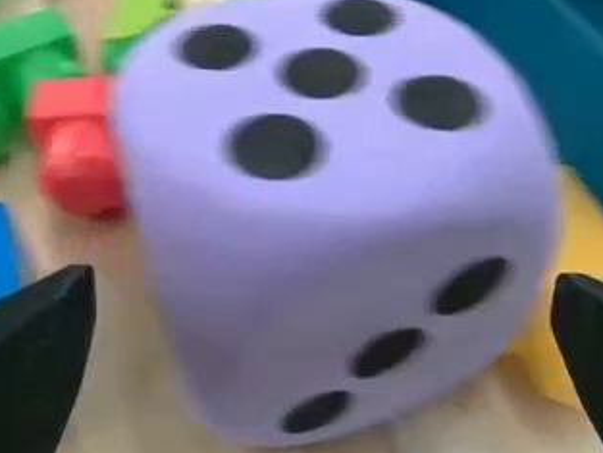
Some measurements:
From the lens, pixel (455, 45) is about 12.8 centimeters away.
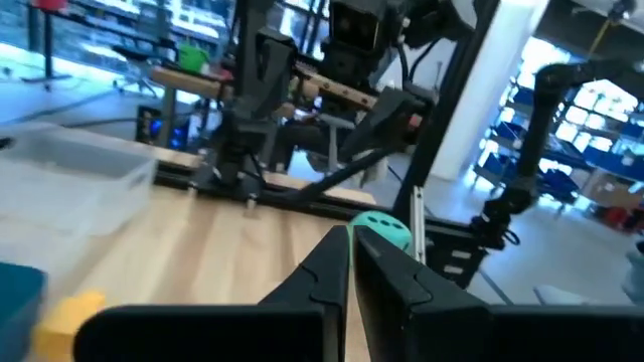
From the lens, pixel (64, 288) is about 33.5 centimeters away.
